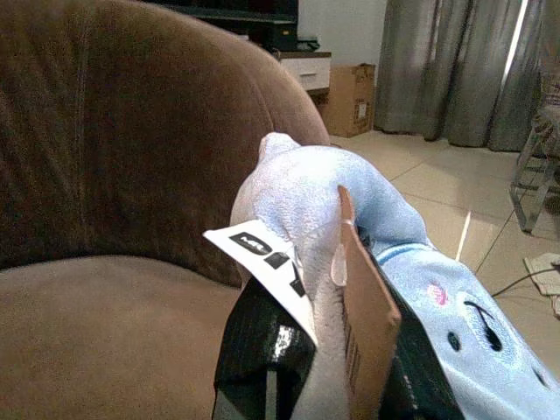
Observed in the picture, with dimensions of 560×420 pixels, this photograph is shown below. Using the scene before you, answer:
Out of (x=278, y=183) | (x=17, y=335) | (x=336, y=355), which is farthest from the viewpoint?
(x=17, y=335)

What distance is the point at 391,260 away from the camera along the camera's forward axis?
11.7 centimetres

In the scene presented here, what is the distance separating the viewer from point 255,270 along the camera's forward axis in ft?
0.239

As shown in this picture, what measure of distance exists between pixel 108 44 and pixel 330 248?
1.591 feet

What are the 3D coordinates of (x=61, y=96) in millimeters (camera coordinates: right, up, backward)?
(-279, 144, -445)

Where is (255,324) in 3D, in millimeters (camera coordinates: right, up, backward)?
(-5, -22, -67)

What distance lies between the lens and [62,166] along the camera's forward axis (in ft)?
1.500

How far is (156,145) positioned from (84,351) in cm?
23.4

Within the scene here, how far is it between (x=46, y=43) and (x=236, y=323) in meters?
0.525

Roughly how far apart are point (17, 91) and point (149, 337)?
0.349 metres

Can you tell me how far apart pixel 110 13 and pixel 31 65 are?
0.119 m

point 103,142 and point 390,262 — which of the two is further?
point 103,142

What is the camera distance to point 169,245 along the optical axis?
0.468m

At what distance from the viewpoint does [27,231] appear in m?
0.461

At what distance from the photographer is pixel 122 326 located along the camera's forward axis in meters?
0.342

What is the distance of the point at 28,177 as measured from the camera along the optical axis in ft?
1.467

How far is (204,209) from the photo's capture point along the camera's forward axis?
0.412 metres

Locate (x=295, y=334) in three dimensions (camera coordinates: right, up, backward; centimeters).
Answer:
(0.2, -2.3, -6.6)

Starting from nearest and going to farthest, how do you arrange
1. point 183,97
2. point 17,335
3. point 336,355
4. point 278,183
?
point 336,355
point 278,183
point 17,335
point 183,97

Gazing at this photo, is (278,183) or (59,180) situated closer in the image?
(278,183)

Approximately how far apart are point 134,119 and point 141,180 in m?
0.076

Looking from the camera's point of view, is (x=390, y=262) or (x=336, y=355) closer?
(x=336, y=355)

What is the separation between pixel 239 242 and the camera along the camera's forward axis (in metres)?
0.081
